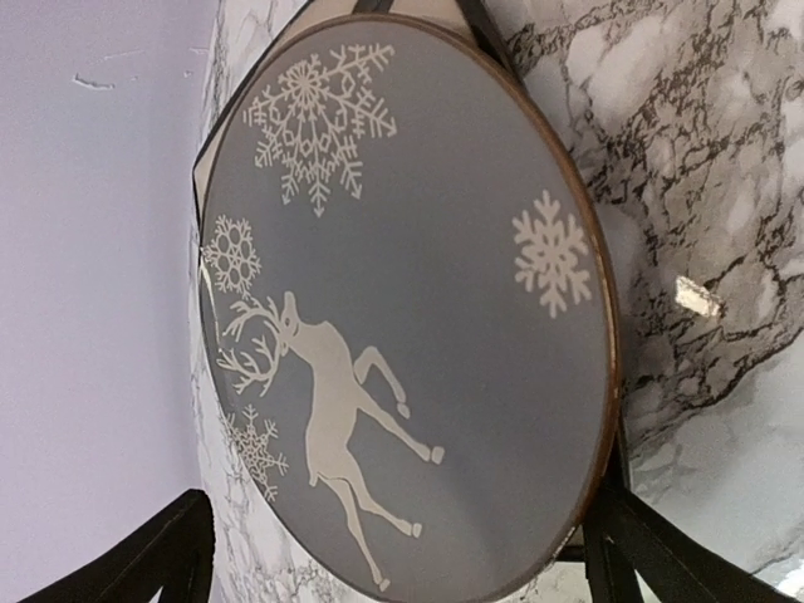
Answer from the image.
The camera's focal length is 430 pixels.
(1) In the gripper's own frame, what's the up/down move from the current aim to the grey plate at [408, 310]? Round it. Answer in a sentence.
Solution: To line the gripper up with the grey plate in its own frame, it must move 3 centimetres up.
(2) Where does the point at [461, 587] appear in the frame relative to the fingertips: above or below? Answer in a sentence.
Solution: In the frame, the point at [461, 587] is below the fingertips.
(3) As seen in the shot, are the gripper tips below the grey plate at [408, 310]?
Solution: Yes.
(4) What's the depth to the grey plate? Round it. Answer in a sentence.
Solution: The camera sees the grey plate at a depth of 13 centimetres.
